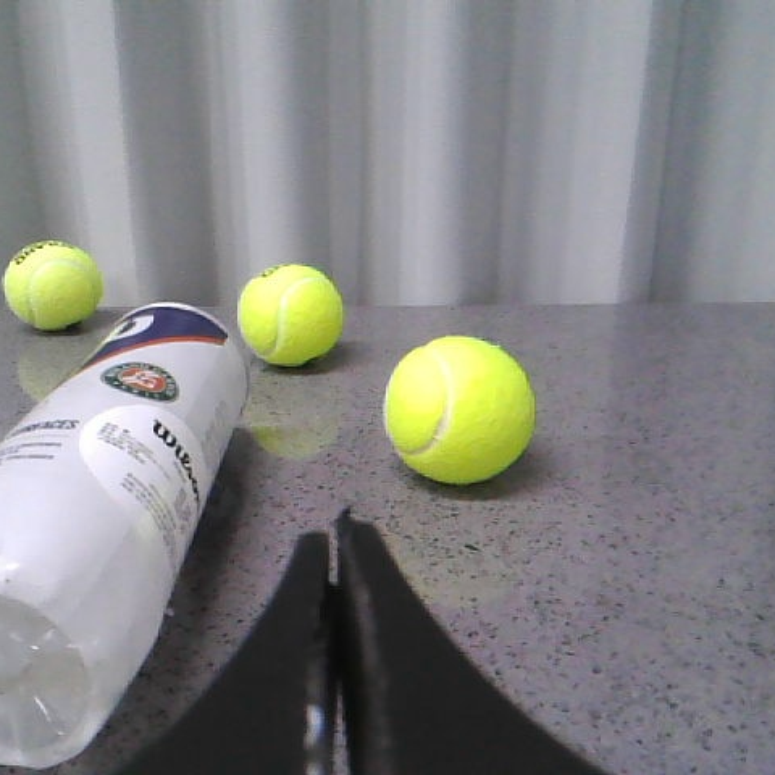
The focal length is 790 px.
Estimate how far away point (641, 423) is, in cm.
42.0
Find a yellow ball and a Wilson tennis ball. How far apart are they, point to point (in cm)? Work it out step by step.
Yellow ball: at (460, 394), depth ≈ 33.2 cm
Wilson tennis ball: at (50, 281), depth ≈ 57.1 cm
Offset in the image plane ≈ 26.3 cm
Depth offset = 57.1 - 33.2 = 23.9 cm
Total distance = √(offset in the image plane² + depth offset²) = √(26.3² + 23.9²) = 35.5 cm
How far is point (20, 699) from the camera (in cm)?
20.2
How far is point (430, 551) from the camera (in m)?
0.311
